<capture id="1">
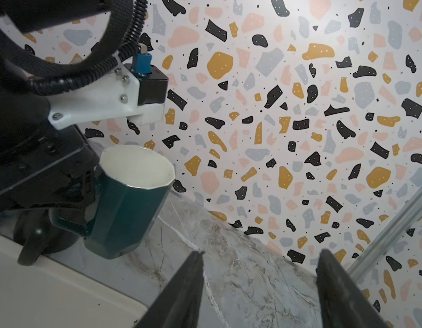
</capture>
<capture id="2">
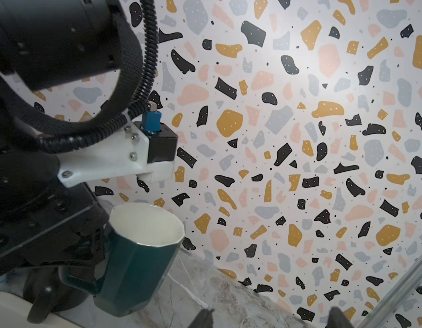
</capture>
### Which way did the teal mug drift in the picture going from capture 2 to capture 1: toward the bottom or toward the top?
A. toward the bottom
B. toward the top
B. toward the top

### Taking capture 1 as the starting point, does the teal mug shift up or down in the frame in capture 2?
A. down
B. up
A. down

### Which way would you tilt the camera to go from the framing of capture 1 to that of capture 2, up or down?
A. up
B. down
A. up

